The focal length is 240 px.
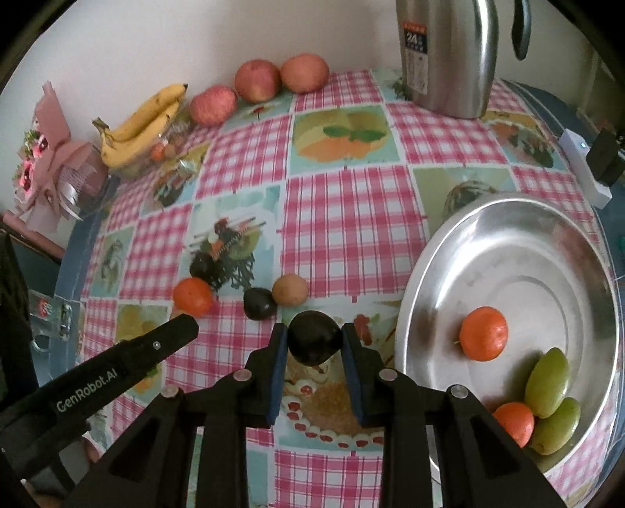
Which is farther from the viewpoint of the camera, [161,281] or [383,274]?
[161,281]

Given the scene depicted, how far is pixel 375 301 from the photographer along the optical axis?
17.0 centimetres

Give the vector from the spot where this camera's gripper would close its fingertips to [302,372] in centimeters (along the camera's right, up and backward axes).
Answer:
(-0.8, -4.0, -3.6)

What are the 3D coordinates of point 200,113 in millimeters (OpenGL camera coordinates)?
(-173, 243, -288)

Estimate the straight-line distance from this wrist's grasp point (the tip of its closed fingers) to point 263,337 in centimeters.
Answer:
6.9

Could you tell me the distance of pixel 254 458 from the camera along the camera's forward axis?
0.480ft

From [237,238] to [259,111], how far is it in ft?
0.737

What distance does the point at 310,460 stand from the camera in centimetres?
13.8

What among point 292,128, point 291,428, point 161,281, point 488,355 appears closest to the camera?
point 488,355

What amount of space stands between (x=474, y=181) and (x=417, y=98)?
0.466 ft

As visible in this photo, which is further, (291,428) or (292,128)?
(292,128)

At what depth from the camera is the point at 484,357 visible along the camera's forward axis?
0.114m

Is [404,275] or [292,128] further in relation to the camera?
[292,128]

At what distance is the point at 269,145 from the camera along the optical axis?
0.256 meters

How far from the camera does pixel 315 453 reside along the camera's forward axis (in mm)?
140

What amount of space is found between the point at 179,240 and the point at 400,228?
234 mm

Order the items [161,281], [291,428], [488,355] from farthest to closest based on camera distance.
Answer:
1. [161,281]
2. [291,428]
3. [488,355]

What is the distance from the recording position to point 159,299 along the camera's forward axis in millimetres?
225

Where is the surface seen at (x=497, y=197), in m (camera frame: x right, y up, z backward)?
(0.141, 0.054, -0.136)

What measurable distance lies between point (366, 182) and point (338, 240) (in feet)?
0.215

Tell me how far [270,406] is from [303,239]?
0.497 feet

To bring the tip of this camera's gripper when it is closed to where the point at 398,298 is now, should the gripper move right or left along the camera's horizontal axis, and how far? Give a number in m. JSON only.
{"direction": "right", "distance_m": 0.062}

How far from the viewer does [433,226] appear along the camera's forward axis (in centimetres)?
17.6

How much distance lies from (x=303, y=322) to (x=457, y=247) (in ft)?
0.399

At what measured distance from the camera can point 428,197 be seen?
0.186 meters

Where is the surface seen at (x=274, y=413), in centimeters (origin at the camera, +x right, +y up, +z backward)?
(-1.2, -4.8, -6.8)

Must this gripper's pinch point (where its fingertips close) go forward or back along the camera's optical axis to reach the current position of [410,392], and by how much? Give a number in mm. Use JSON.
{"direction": "back", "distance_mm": 62}
